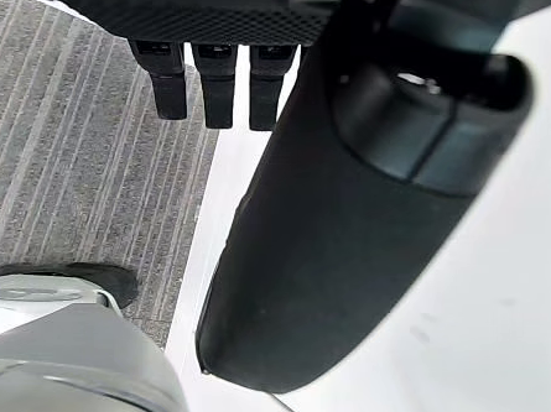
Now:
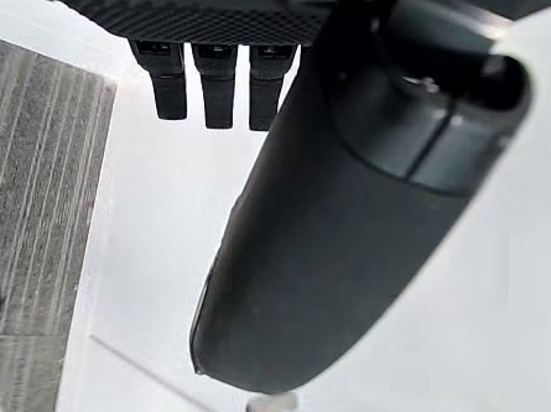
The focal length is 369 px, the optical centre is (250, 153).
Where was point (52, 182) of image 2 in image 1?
[168, 177]
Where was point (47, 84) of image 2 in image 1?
hidden
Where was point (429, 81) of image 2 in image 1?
on the gripper
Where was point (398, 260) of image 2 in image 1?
on the gripper
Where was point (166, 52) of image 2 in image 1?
on the gripper
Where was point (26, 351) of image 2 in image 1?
hidden
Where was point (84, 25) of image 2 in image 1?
hidden
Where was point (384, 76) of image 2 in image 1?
on the gripper
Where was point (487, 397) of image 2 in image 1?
out of view
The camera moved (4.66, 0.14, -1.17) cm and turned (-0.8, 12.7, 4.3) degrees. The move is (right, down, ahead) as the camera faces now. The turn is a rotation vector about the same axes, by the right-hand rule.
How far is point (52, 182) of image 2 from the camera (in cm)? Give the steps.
Match in image 1: (168, 177)
Lens distortion: small
With the camera's turn undone = (168, 177) rotated by (0.8, -12.7, -4.3) degrees = (78, 183)
Parallax in x = 78 - 52 = 26 px
Pixels from centre = 78 - 250 = -172 px
Depth = (focal length · move right - pixels from centre · move ahead) / parallax = (369 · 4.66 - (-172) · (-1.17)) / 26 = (1719.54 - 201.24) / 26 = 1518.3 / 26 = 58.4 cm
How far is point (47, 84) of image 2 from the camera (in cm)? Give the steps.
Match in image 1: hidden, so can't triangulate
Depth ≈ 60.8 cm
